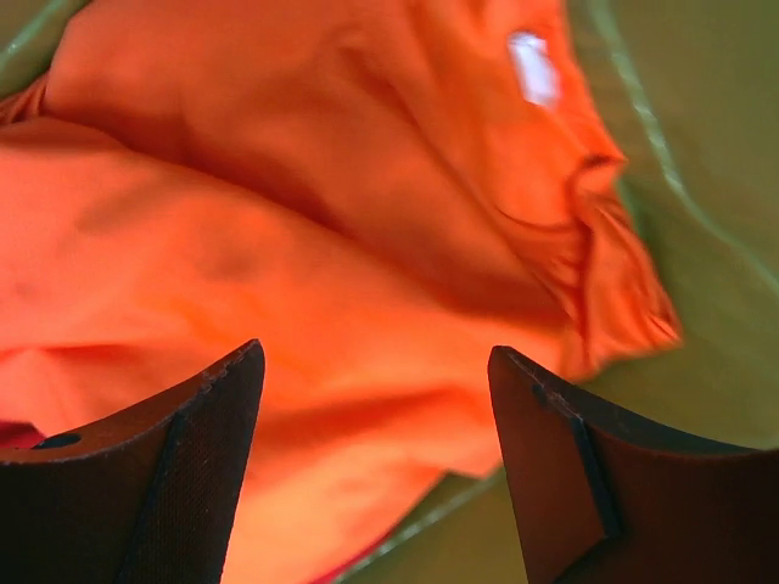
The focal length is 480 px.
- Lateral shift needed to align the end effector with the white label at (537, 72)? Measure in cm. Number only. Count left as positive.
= -6.0
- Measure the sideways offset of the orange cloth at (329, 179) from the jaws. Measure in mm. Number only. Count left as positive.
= 18
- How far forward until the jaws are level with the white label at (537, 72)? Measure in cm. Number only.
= 9.9
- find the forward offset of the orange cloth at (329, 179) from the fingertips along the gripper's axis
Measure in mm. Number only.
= 60
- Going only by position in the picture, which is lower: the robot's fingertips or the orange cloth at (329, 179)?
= the robot's fingertips
